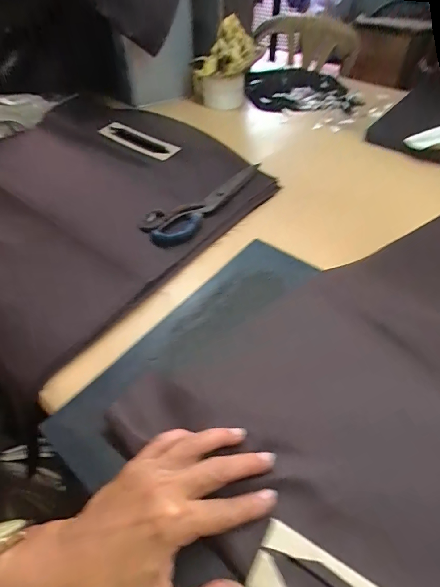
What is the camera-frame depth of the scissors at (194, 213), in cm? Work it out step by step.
Edge pixels: (139, 227), (257, 171)
Actual span across the line of sight ≈ 19.3 cm
Apparent span = √((257 - 139)² + (227 - 171)²) = 131 px
Focal length ≈ 340 px
Depth = focal length × actual span / apparent span = 340 × 19.3 / 131 = 50.1 cm
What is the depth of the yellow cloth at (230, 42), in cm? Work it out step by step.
Edge pixels: (237, 17), (196, 76)
Actual span across the line of sight ≈ 14.9 cm
Apparent span = √((237 - 196)² + (76 - 17)²) = 72 px
Depth = focal length × actual span / apparent span = 340 × 14.9 / 72 = 70.4 cm
